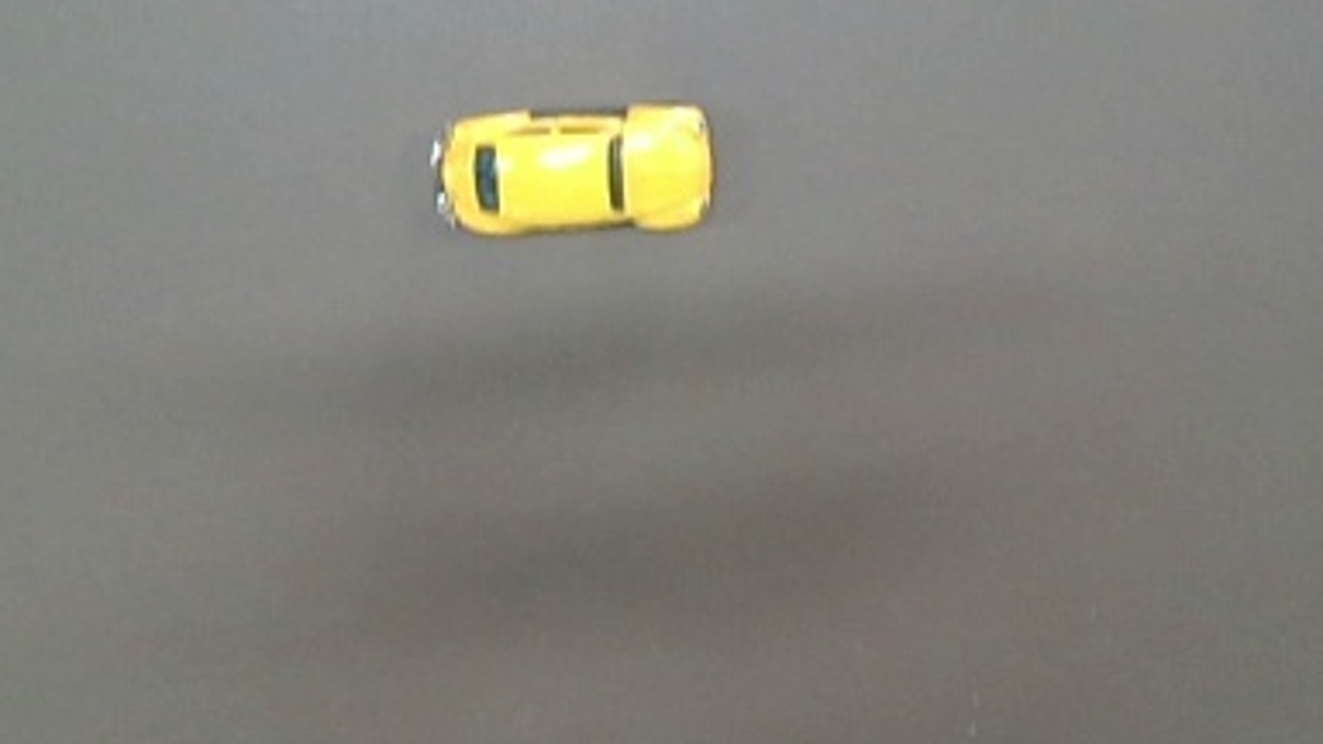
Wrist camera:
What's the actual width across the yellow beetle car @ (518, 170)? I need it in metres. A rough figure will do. 0.04 metres
